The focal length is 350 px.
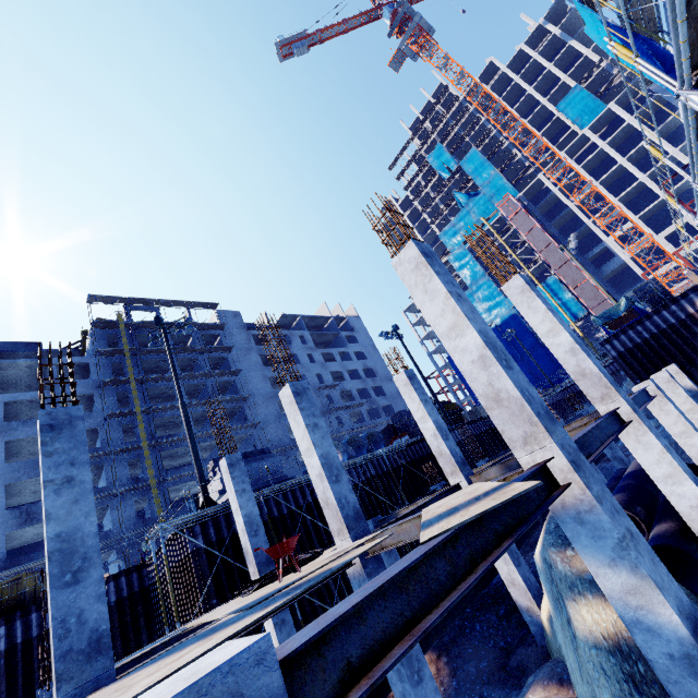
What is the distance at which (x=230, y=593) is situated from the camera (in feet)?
45.5

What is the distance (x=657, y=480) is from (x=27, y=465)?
141 feet

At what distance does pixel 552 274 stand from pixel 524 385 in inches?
2393

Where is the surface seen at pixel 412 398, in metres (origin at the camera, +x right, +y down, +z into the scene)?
(2.29, 1.78, 12.52)

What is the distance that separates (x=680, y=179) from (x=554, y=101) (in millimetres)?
26443

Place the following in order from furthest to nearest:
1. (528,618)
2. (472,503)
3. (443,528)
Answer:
(528,618) → (472,503) → (443,528)

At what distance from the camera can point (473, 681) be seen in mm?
9789

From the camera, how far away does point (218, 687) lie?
1.49m

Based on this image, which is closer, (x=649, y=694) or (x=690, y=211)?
(x=649, y=694)

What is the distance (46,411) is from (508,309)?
65.3 m

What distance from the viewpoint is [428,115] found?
77.9 m

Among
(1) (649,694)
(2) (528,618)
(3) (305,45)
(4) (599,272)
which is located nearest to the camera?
(1) (649,694)

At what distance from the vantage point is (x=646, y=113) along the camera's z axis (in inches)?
1999

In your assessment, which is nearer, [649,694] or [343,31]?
[649,694]

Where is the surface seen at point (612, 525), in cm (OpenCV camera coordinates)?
(325, 217, 430)

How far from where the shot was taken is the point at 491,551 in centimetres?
325

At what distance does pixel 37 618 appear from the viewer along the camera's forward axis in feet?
52.3

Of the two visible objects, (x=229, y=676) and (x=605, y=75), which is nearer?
(x=229, y=676)

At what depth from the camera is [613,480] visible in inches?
475

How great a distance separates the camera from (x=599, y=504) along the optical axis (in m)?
4.40

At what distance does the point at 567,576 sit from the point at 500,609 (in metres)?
7.30

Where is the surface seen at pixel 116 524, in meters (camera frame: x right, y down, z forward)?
(-21.37, 16.07, 32.03)

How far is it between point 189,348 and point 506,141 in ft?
223
